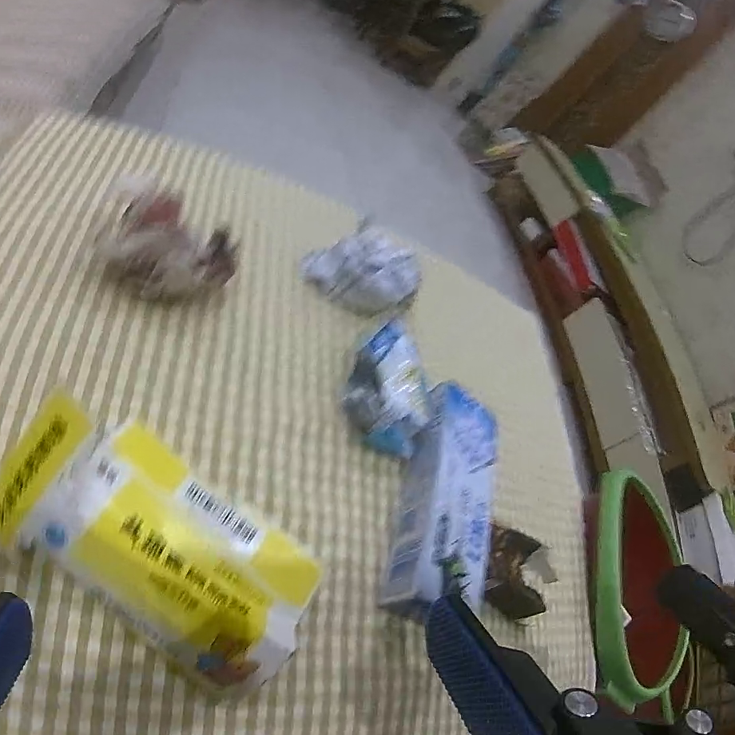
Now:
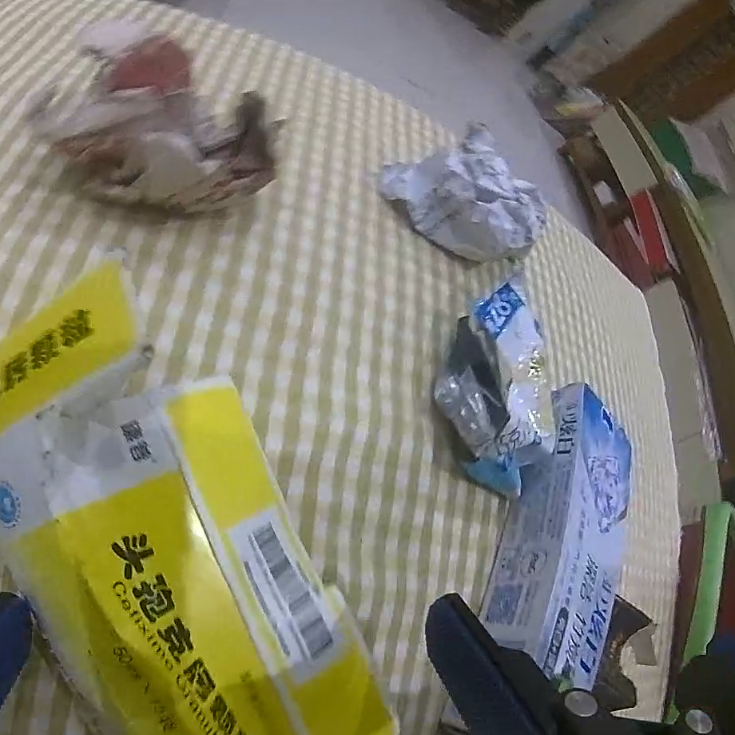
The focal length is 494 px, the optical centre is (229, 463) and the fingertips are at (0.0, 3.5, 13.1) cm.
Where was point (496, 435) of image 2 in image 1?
[382, 416]
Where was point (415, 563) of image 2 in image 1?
[342, 499]
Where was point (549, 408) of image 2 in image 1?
[422, 399]
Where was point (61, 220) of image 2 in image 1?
[111, 304]
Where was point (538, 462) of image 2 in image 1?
[420, 433]
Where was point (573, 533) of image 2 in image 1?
[444, 472]
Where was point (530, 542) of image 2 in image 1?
[419, 483]
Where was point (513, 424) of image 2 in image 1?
[387, 408]
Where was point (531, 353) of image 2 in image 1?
[407, 365]
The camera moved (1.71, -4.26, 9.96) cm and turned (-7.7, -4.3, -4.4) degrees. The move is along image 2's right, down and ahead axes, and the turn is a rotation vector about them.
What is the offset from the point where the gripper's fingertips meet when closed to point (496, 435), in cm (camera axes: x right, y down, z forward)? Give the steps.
In image 1: (382, 416)
Lens distortion: large, but it mostly cancels out here
Corrected for the turn = (382, 416) rotated by (7.7, 4.3, 4.4) degrees = (433, 360)
Shift in y = 360 - 435 = -75 px
Pixels from centre = 360 - 463 = -103 px
Depth = (focal length × move down - pixels from centre × move ahead) / shift = (494 × (-4.26) - (-103) × 9.96) / (-75) = (-2104.44 - (-1025.88)) / (-75) = -1078.56 / (-75) = 14.4 cm
Right of the camera ≈ 8.7 cm
Down from the camera ≈ -0.9 cm
From the fingertips = (right, down, depth) - fingertips = (8.7, -0.9, 14.4) - (0.0, 3.5, 13.1) = (8.7, -4.4, 1.3) cm
If I closed now, would that point be between the fingertips? no
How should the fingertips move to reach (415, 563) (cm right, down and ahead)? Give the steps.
In image 1: (342, 499)
Lens distortion: small
Corrected for the turn = (342, 499) rotated by (7.7, 4.3, 4.4) degrees = (381, 443)
Shift in y = 443 - 563 = -120 px
Pixels from centre = 443 - 463 = -20 px
Depth = (focal length × move down - pixels from centre × move ahead) / shift = (494 × (-4.26) - (-20) × 9.96) / (-120) = (-2104.44 - (-199.2)) / (-120) = -1905.24 / (-120) = 15.9 cm
Right of the camera ≈ 6.4 cm
Down from the camera ≈ 3.4 cm
From the fingertips = (right, down, depth) - fingertips = (6.4, 3.4, 15.9) - (0.0, 3.5, 13.1) = (6.4, -0.1, 2.8) cm
If I closed now, would that point be between the fingertips? no
